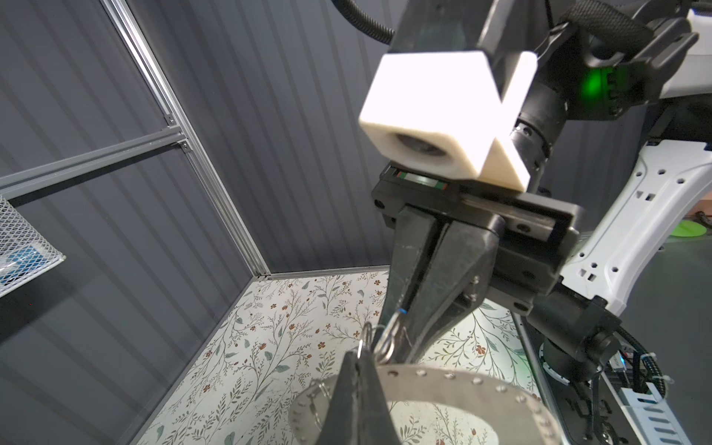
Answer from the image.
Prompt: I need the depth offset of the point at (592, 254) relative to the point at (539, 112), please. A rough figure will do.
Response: Approximately 0.15 metres.

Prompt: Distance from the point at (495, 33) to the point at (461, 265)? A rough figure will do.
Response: Approximately 0.08 metres.

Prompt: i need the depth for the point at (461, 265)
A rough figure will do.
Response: Approximately 0.11 metres.

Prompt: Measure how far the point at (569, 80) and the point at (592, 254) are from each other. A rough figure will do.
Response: Approximately 0.24 metres.

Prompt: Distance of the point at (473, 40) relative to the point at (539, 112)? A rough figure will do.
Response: Approximately 0.13 metres.

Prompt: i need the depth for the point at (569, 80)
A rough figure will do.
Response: Approximately 0.16 metres.

